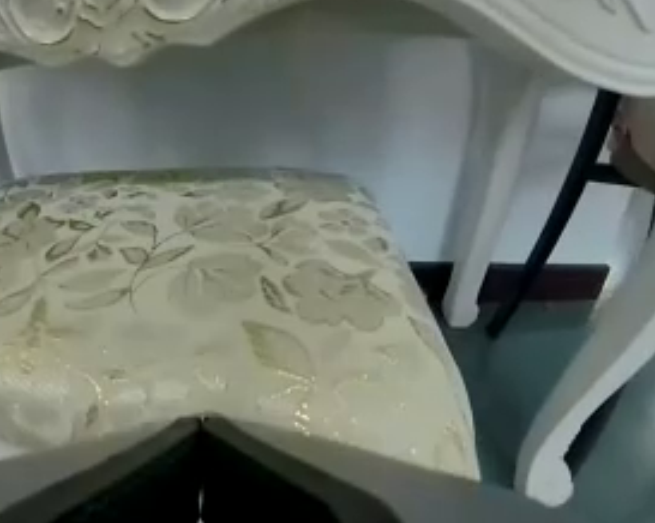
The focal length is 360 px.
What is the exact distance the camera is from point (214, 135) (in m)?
0.605

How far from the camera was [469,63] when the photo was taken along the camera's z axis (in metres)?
0.594

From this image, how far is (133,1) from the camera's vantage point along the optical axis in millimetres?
147

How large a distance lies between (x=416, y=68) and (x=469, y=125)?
14.7cm

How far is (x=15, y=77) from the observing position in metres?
0.445

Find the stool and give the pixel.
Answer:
(173,291)

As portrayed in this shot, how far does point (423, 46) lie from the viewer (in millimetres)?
569

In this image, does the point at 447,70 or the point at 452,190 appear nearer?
the point at 447,70

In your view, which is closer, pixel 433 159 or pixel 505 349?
pixel 433 159

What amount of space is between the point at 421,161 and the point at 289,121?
0.847ft

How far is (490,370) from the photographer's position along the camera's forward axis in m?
0.852

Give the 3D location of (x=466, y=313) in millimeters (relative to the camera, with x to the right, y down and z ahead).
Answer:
(332, 121, 891)

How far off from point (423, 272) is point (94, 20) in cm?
82.1

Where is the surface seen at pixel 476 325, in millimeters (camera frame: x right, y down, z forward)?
(372, 155, 929)

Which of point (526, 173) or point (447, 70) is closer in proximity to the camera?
point (447, 70)

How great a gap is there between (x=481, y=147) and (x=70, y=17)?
0.695 metres

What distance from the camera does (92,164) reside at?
588mm

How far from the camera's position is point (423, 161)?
2.260ft
